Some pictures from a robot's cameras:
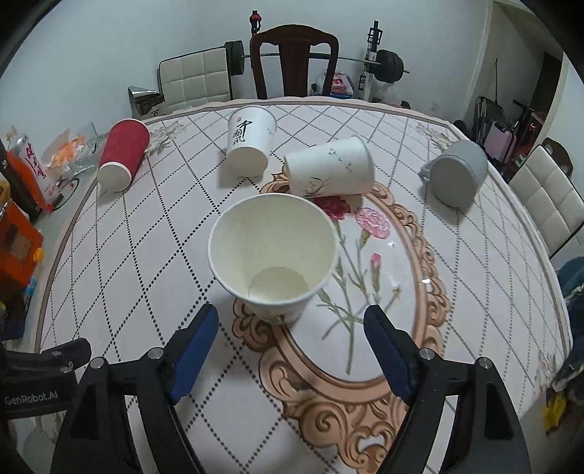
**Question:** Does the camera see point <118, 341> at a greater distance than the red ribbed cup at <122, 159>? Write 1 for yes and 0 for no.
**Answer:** 0

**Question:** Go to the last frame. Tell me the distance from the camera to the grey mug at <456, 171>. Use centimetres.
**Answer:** 22.4

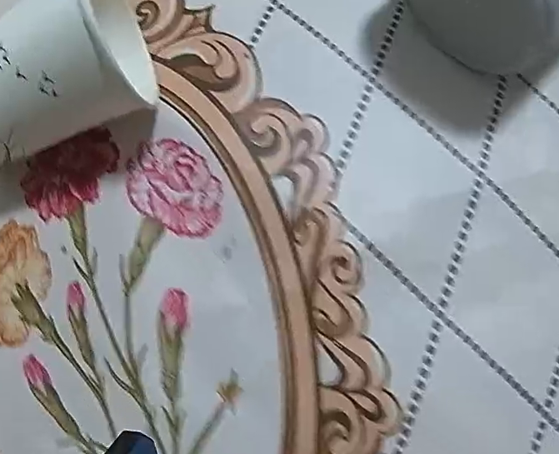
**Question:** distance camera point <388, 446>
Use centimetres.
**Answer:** 18.3

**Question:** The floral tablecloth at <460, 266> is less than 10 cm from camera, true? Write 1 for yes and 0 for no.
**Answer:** 0

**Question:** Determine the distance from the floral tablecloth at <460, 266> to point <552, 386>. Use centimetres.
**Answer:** 6.6

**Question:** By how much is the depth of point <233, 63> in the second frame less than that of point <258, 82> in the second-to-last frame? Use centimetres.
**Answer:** 62.0

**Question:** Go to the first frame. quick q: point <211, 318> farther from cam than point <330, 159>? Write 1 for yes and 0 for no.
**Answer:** 0

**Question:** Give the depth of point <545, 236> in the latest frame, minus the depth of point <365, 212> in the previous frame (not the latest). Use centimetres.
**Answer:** -5.3

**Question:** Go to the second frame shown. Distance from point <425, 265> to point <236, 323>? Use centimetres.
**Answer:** 7.9

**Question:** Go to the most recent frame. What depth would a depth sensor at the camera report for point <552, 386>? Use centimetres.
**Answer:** 18.5

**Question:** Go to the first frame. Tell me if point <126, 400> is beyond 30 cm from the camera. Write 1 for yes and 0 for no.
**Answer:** 0

